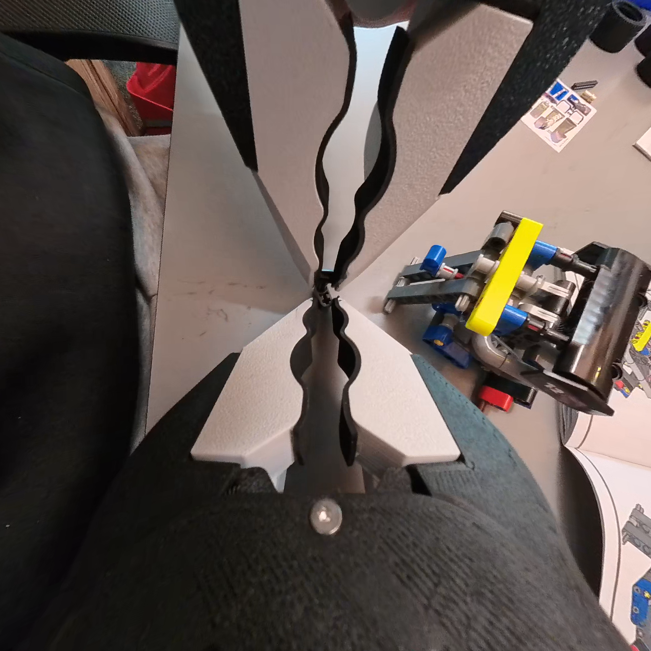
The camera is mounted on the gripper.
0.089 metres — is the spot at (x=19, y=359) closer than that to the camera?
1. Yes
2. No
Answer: 2
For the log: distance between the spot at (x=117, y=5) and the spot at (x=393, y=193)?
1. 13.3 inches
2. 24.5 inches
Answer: 1
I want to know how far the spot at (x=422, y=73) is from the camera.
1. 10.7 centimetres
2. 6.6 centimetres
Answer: 2
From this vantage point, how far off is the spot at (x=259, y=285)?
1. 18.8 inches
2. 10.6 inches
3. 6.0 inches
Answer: 3
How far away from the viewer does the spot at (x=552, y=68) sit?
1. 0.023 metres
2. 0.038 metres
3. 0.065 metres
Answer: 3
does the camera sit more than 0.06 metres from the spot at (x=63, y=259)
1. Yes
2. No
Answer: 1
